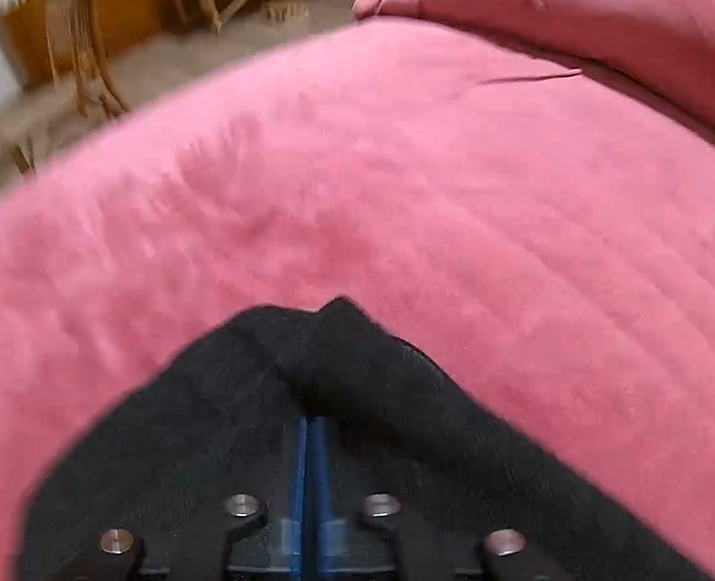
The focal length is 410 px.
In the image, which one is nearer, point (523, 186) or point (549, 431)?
point (549, 431)

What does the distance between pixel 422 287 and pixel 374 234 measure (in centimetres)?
4.9

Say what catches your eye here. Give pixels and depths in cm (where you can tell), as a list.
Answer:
- black garment (384, 397)
- bed cover (450, 185): 28.2 cm
- wooden chair (79, 48): 83.1 cm

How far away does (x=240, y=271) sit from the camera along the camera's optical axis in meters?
0.241

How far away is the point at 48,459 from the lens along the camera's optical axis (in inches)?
6.58

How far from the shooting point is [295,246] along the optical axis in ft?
0.824

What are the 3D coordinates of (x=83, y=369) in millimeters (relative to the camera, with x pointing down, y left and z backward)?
(47, 166, -202)

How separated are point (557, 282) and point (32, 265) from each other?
40.2 cm

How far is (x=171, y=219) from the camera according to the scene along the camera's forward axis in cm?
27.7

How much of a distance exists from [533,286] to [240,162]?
0.240 meters

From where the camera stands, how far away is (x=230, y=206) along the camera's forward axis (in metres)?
0.279

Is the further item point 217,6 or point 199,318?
point 217,6

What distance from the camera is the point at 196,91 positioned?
42.9 cm

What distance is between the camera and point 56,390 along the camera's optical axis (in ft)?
0.635

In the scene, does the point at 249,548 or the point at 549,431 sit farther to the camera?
the point at 549,431

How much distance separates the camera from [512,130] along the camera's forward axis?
32.8cm

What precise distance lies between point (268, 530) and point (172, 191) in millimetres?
295

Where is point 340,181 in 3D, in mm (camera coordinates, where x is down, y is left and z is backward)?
(-79, 12, -287)
